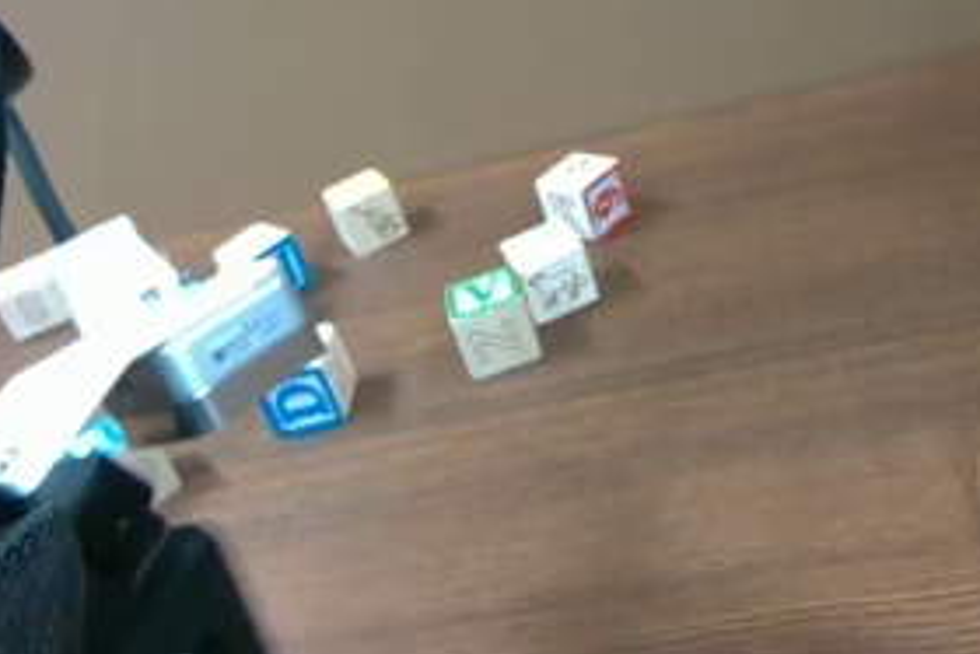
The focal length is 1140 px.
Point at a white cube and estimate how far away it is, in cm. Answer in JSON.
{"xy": [544, 253], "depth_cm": 47.7}
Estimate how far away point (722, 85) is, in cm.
63.2
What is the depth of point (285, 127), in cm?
64.2
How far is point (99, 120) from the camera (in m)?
0.639
